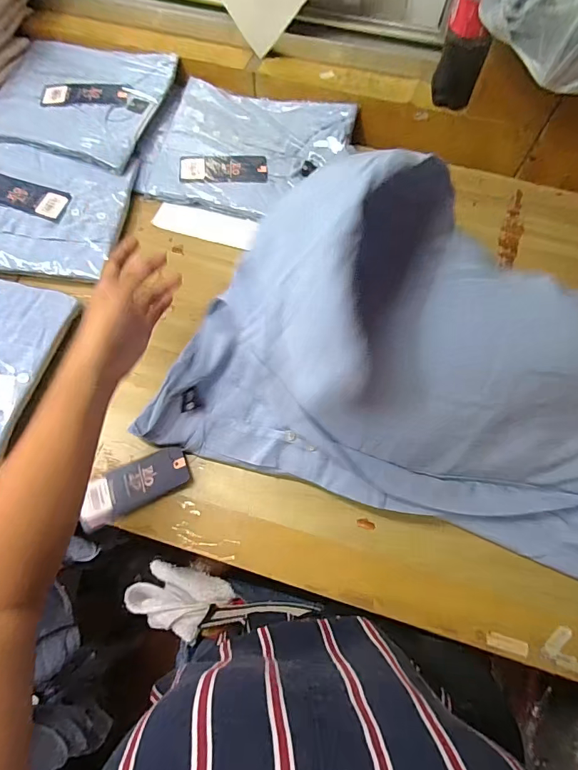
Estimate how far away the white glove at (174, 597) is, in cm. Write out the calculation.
Edges: (204, 571), (151, 628)
Physical span ≈ 9.2 cm
Span in pixels = √((204 − 151)² + (628 − 571)²) = 78 px
Focal length ≈ 410 px
Distance = focal length × physical span / span in pixels = 410 × 9.2 / 78 = 48.4 cm
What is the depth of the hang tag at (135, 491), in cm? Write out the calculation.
Edges: (80, 512), (187, 459)
Physical span ≈ 12.6 cm
Span in pixels = √((187 − 80)² + (512 − 459)²) = 119 px
Distance = focal length × physical span / span in pixels = 410 × 12.6 / 119 = 43.4 cm
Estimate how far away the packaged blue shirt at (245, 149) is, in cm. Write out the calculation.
Edges: (162, 117), (349, 148)
Physical span ≈ 27.1 cm
Span in pixels = √((349 − 162)² + (148 − 117)²) = 190 px
Distance = focal length × physical span / span in pixels = 410 × 27.1 / 190 = 58.5 cm
